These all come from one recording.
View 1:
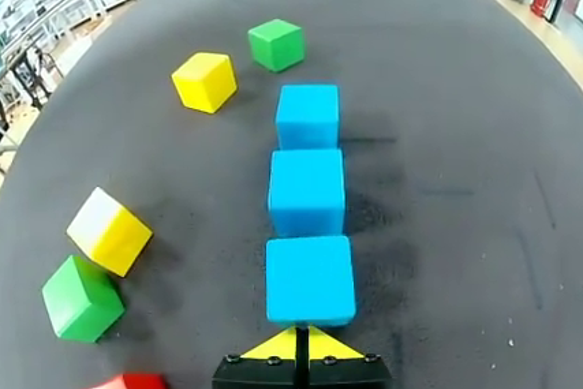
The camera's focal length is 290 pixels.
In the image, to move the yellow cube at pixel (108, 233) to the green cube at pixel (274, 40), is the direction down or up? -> Up
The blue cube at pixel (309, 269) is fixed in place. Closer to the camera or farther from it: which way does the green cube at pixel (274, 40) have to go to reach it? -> Closer
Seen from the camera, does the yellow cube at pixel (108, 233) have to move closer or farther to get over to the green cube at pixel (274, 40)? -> Farther
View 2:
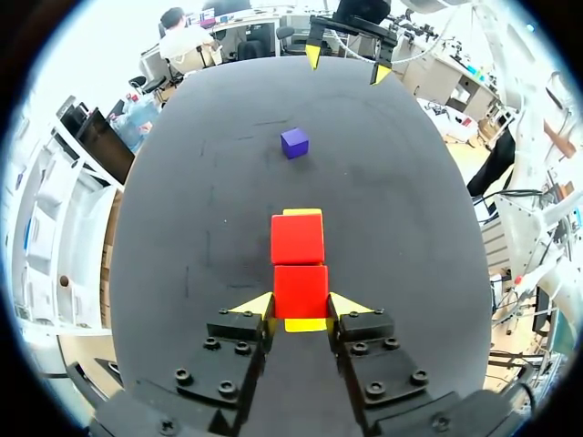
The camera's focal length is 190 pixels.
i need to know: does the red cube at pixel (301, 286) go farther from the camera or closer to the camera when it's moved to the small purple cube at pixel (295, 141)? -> Farther
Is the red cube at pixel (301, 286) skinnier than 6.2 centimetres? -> Yes
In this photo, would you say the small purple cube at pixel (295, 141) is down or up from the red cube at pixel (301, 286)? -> Up
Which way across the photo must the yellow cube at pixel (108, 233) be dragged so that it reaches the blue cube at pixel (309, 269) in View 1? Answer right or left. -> Right
